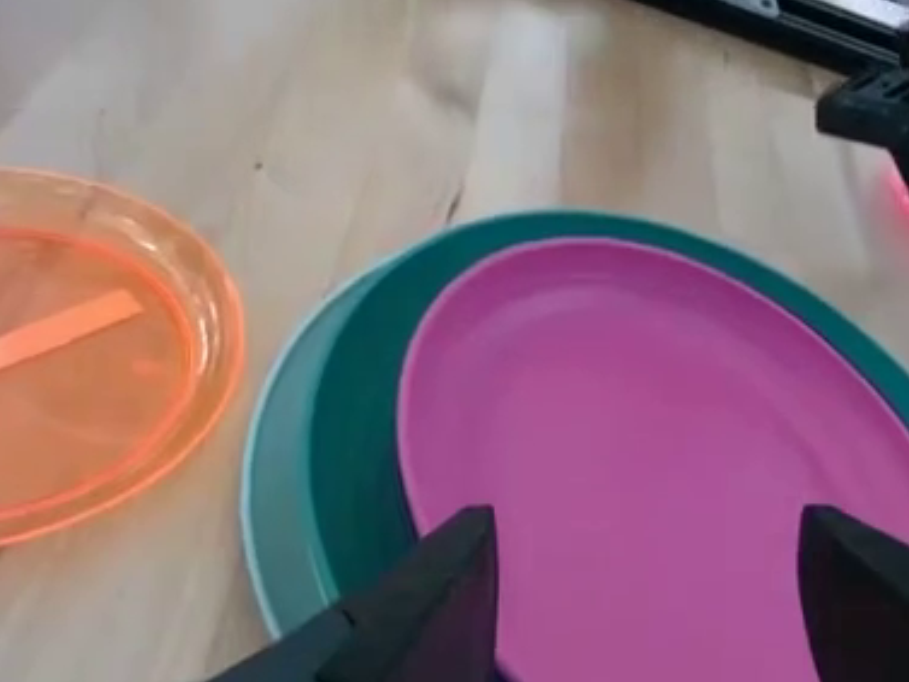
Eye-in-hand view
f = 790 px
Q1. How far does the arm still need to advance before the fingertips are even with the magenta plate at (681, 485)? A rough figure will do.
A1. approximately 12 cm

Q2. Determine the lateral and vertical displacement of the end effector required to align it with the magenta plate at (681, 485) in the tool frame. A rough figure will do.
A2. right by 2 cm / down by 4 cm

